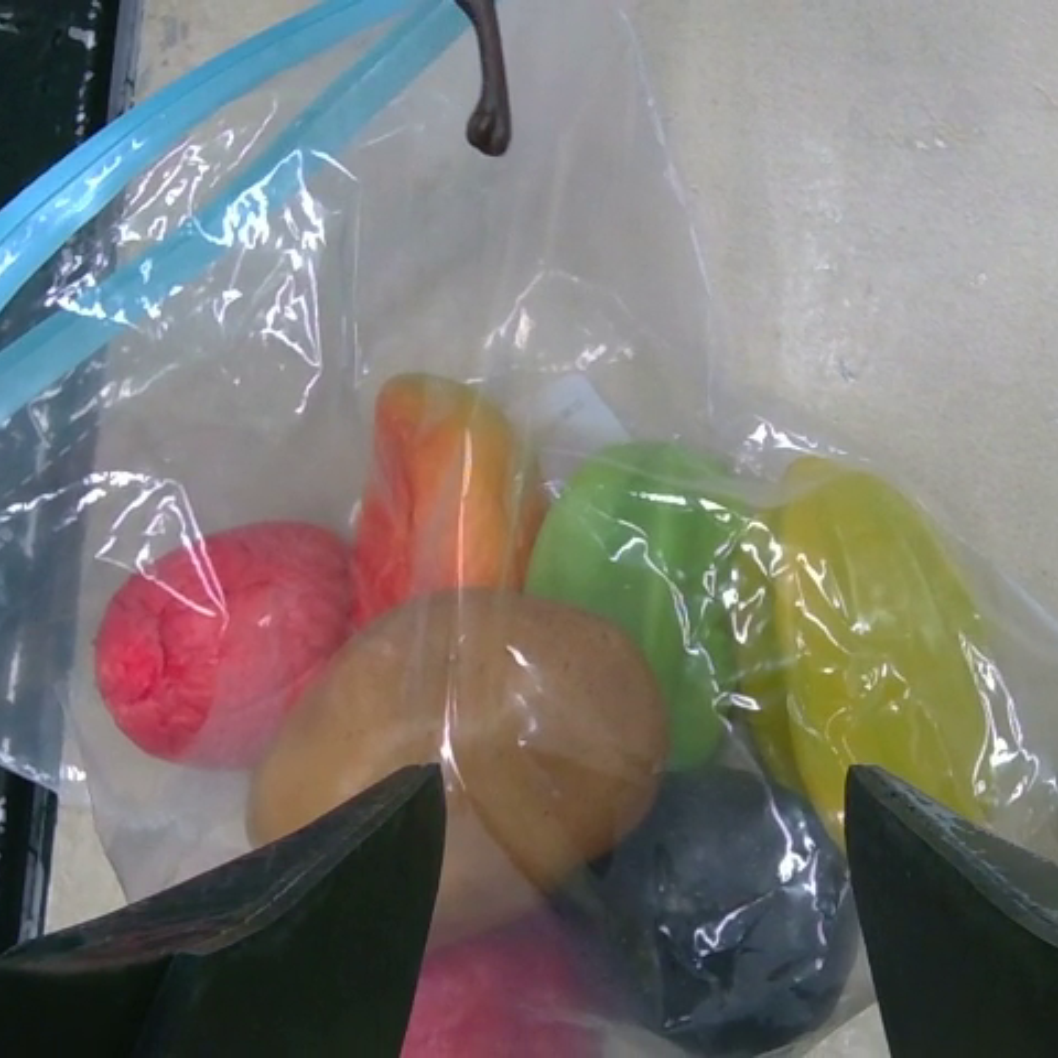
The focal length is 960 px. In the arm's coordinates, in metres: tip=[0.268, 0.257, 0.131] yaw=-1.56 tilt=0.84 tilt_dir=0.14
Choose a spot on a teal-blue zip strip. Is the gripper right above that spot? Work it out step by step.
Teal-blue zip strip: at (65, 199)
Going straight down, the gripper lands at: (679, 740)
Gap right in the image ≈ -0.125 m
Gap up in the image ≈ 0.112 m
Image right, in the arm's axes = (cos(yaw), sin(yaw)) = (cos(-1.56), sin(-1.56)) = (0.011, -1.000)
Image up, in the arm's axes = (-sin(yaw), cos(yaw)) = (1.000, 0.011)
Move = gap right · image right + gap up · image up = -0.125 · (0.011, -1.000) + 0.112 · (1.000, 0.011) = (0.111, 0.126) m
New position = tip + move = (0.268, 0.257) + (0.111, 0.126) = (0.379, 0.383) m
Distance to move = √(0.111² + 0.126²) = 0.168 m
Lined up (within 0.02 m)? 0.168 ≥ 0.02, so no
